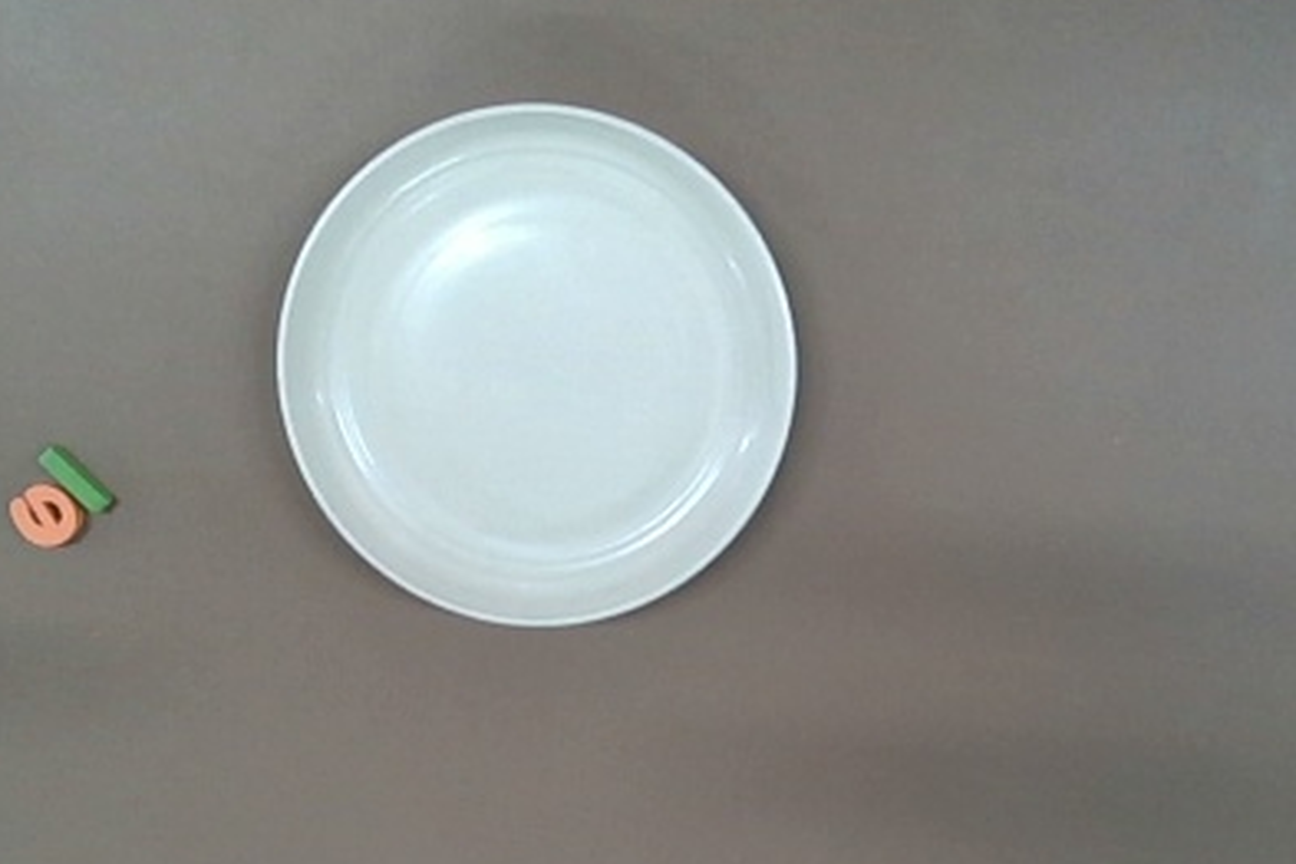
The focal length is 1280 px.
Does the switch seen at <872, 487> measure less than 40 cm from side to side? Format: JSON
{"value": null}
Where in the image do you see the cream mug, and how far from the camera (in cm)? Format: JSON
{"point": null, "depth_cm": null}
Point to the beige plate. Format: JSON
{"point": [539, 364]}
